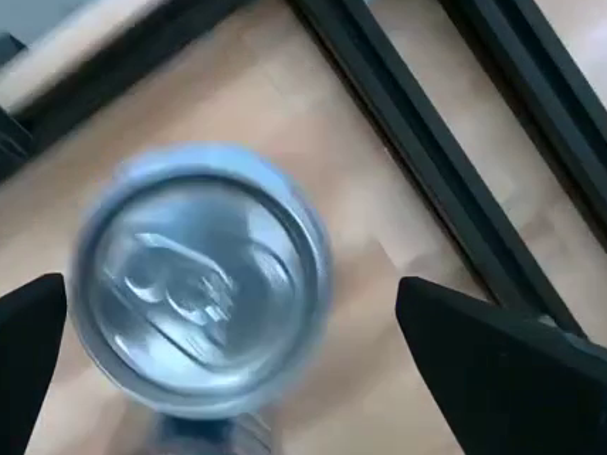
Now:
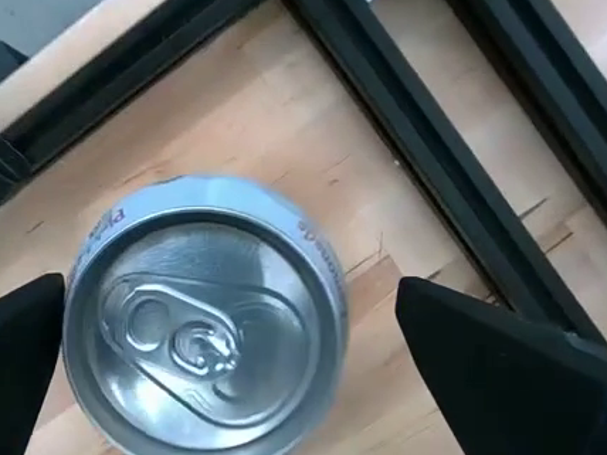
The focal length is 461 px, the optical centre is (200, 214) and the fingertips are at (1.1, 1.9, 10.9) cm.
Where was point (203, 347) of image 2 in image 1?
[199, 297]
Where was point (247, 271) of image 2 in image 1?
[239, 227]
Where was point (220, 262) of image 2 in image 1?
[215, 219]
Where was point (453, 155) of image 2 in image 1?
[440, 146]
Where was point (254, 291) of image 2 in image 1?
[245, 245]
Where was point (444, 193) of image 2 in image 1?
[431, 182]
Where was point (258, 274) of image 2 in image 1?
[249, 229]
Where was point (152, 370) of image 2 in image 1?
[151, 316]
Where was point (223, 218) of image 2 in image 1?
[218, 178]
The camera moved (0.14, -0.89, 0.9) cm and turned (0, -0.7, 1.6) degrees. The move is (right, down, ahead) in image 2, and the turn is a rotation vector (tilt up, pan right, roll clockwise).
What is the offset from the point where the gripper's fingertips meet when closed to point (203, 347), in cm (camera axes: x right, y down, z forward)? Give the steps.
In image 1: (199, 297)
Lens distortion: small
Corrected for the turn = (199, 297) rotated by (0, 0.7, -1.6) degrees = (207, 297)
Parallax in y = 297 - 347 = -50 px
Pixels from centre = 297 - 214 = 83 px
Depth = (focal length * move down - pixels from centre * move ahead) / parallax = (461 * (-0.89) - 83 * 0.9) / (-50) = (-410.29 - 74.7) / (-50) = -484.99 / (-50) = 9.7 cm
Right of the camera = (x - centre x) * depth / focal length = (203 - 200) * 9.7 / 461 = 0.1 cm
Down from the camera = (y - centre y) * depth / focal length = (347 - 214) * 9.7 / 461 = 2.8 cm
From the fingertips = (right, down, depth) - fingertips = (0.1, 2.8, 9.7) - (1.1, 1.9, 10.9) = (-1.0, 0.9, -1.2) cm
If I closed now, would that point be between the fingertips? yes
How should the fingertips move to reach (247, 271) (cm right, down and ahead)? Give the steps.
In image 1: (239, 227)
Lens distortion: small
Corrected for the turn = (239, 227) rotated by (0, 0.7, -1.6) degrees = (245, 226)
Parallax in y = 226 - 271 = -45 px
Pixels from centre = 226 - 214 = 12 px
Depth = (focal length * move down - pixels from centre * move ahead) / parallax = (461 * (-0.89) - 12 * 0.9) / (-45) = (-410.29 - 10.8) / (-45) = -421.09 / (-45) = 9.4 cm
Right of the camera = (x - centre x) * depth / focal length = (247 - 200) * 9.4 / 461 = 1.0 cm
Down from the camera = (y - centre y) * depth / focal length = (271 - 214) * 9.4 / 461 = 1.2 cm
From the fingertips = (right, down, depth) - fingertips = (1.0, 1.2, 9.4) - (1.1, 1.9, 10.9) = (-0.1, -0.7, -1.5) cm
If I closed now, would that point be between the fingertips? maybe
